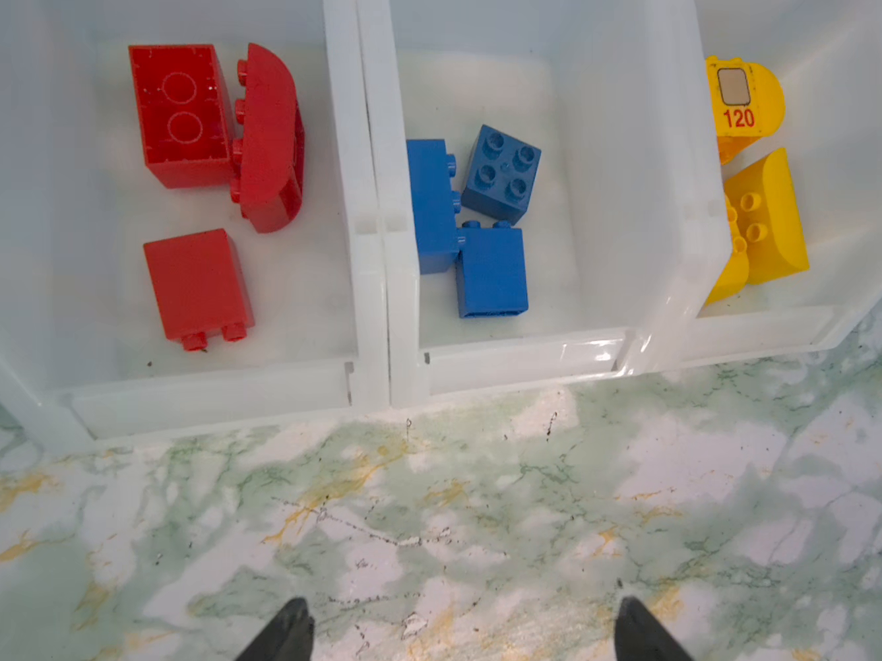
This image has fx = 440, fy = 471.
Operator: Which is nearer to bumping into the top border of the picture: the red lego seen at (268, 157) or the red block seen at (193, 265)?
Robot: the red lego
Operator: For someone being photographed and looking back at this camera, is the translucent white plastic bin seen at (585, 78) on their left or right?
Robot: left
